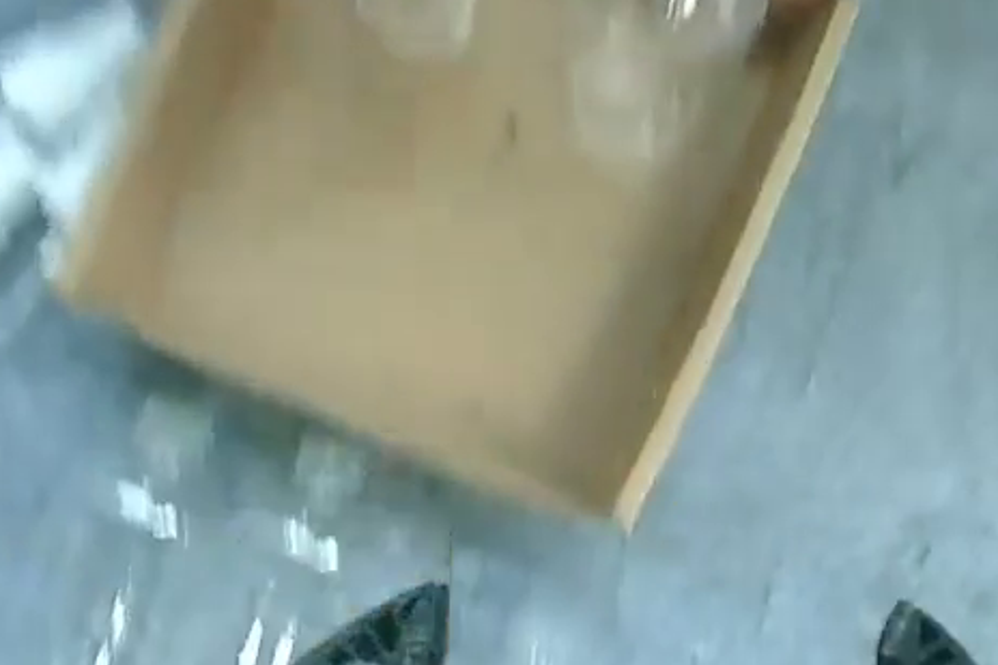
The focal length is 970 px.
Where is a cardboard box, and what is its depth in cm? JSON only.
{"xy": [381, 239], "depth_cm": 27.1}
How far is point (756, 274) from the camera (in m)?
0.27
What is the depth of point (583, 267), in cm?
27.1
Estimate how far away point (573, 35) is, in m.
0.27
